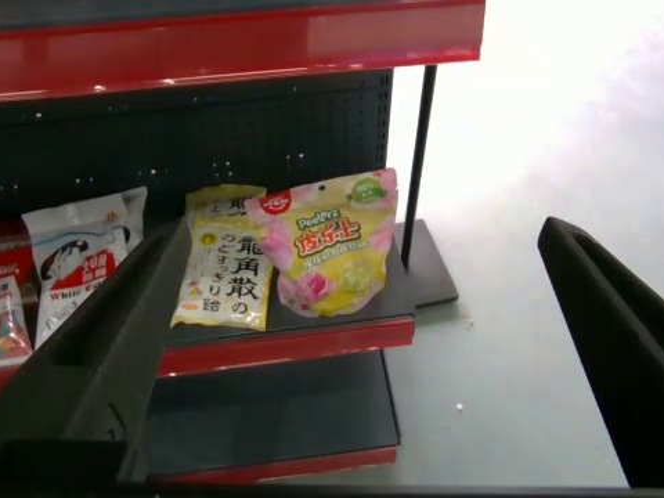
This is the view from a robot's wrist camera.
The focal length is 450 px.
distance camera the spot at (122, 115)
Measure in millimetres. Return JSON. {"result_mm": 665}
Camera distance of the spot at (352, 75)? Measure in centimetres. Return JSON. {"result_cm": 67.4}
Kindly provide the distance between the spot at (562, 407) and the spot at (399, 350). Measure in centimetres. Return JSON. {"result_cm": 40.3}
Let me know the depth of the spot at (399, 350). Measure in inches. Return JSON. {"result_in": 46.1}
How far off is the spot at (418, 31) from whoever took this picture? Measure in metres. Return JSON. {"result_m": 0.294}
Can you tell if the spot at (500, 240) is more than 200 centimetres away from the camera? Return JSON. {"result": false}
